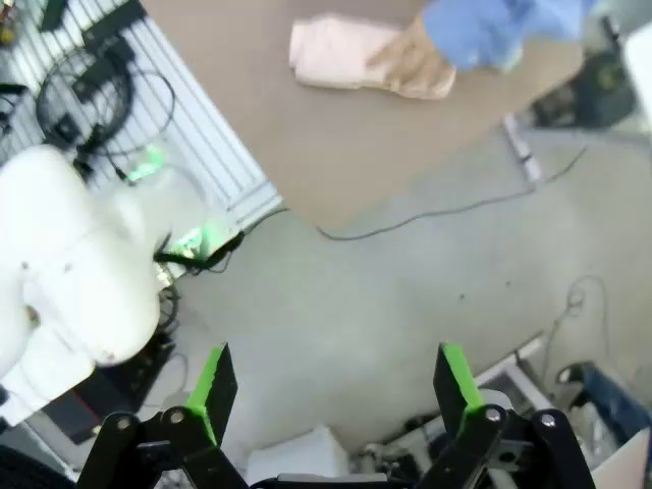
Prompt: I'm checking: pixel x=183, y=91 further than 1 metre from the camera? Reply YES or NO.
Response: NO.

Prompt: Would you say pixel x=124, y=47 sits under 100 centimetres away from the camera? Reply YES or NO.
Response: YES.

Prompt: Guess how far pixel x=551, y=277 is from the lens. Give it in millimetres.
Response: It's roughly 1631 millimetres from the lens.

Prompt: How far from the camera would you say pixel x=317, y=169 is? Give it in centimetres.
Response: 52.4 centimetres from the camera.

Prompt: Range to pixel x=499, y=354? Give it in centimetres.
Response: I'd say 173.4 centimetres.

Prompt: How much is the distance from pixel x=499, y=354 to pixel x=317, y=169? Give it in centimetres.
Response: 164.2 centimetres or so.

